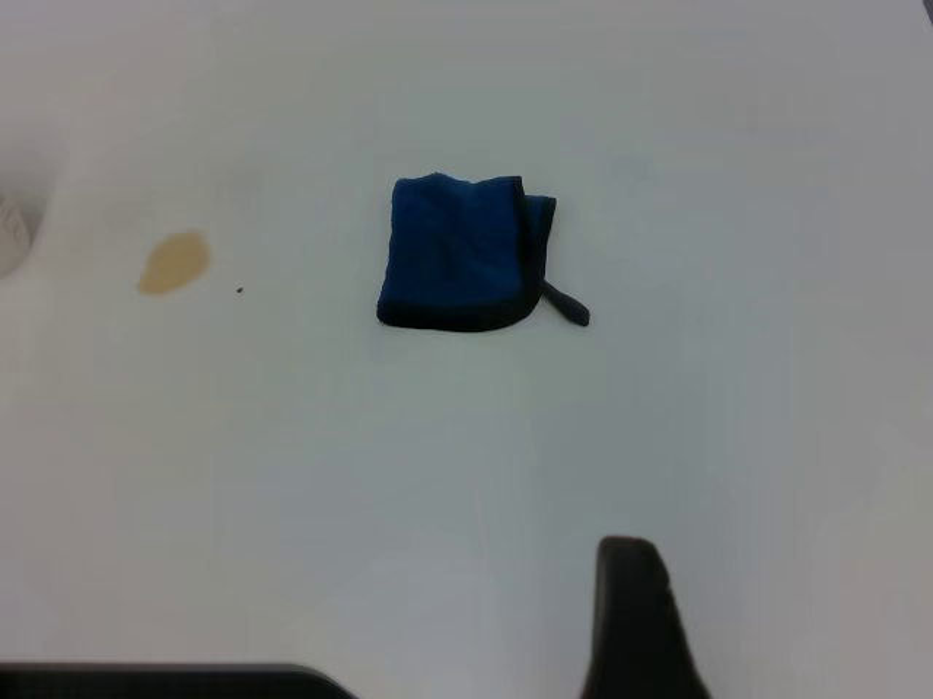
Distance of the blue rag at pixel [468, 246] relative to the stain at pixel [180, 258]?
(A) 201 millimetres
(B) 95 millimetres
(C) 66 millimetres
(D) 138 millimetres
A
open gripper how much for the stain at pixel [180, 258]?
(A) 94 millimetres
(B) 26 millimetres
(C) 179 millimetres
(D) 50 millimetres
D
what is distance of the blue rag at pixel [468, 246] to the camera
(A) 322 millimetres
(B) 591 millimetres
B
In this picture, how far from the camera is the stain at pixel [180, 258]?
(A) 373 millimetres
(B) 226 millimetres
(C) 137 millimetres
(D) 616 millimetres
D
